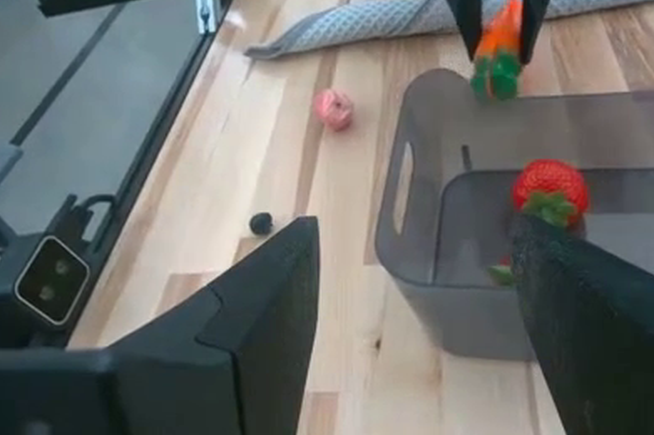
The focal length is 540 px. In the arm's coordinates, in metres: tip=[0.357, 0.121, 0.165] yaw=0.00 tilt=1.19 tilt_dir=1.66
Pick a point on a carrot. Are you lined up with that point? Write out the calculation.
Carrot: pixel (497, 39)
Spot straight below the gripper: below the picture
Gap right in the picture ≈ 0.054 m
Gap up in the picture ≈ 0.249 m
Picture right, in the arm's axes = (cos(yaw), sin(yaw)) = (cos(0.00), sin(0.00)) = (1.000, 0.000)
Picture up, in the arm's axes = (-sin(yaw), cos(yaw)) = (0.000, 1.000)
Move = gap right · picture right + gap up · picture up = 0.054 · (1.000, 0.000) + 0.249 · (0.000, 1.000) = (0.054, 0.249) m
Goal = tip + move = (0.357, 0.121) + (0.054, 0.249) = (0.411, 0.370) m
Length of the move = √(0.054² + 0.249²) = 0.255 m
Lined up (within 0.02 m)? 0.255 ≥ 0.02, so no
